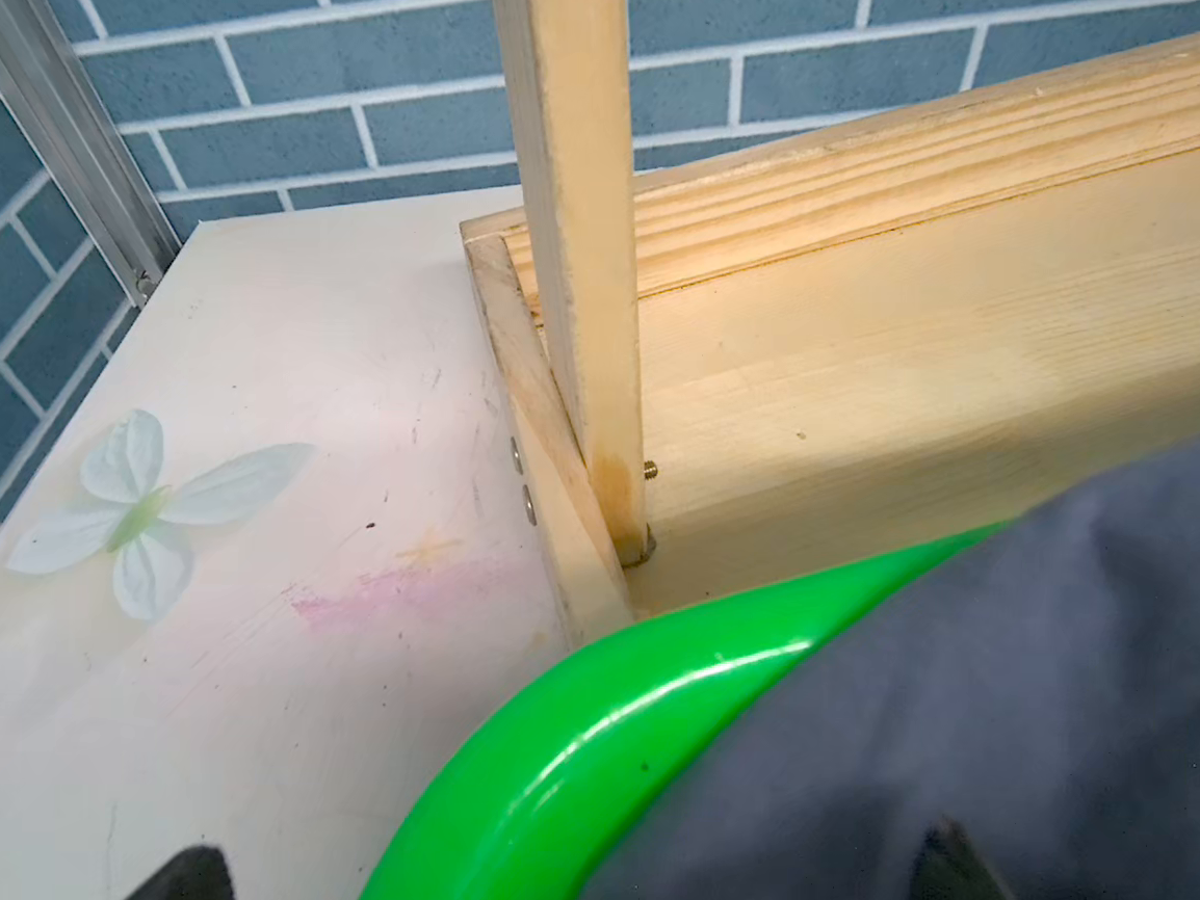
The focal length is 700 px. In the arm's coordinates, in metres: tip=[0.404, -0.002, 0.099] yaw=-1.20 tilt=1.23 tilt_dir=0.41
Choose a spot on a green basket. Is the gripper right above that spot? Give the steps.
Green basket: at (521, 815)
Where the gripper would land: (565, 851)
Offset right in the picture ~ -0.005 m
Offset up in the picture ~ 0.001 m
Picture right, in the arm's axes = (cos(yaw), sin(yaw)) = (cos(-1.20), sin(-1.20)) = (0.362, -0.932)
Picture up, in the arm's axes = (-sin(yaw), cos(yaw)) = (0.932, 0.362)
Move = offset right * picture right + offset up * picture up = -0.005 * (0.362, -0.932) + 0.001 * (0.932, 0.362) = (-0.001, 0.005) m
New position = tip + move = (0.404, -0.002) + (-0.001, 0.005) = (0.403, 0.003) m
Length of the move = sqrt((-0.001)**2 + 0.005**2) = 0.005 m
Lined up (within 0.02 m)? 0.005 < 0.02, so yes
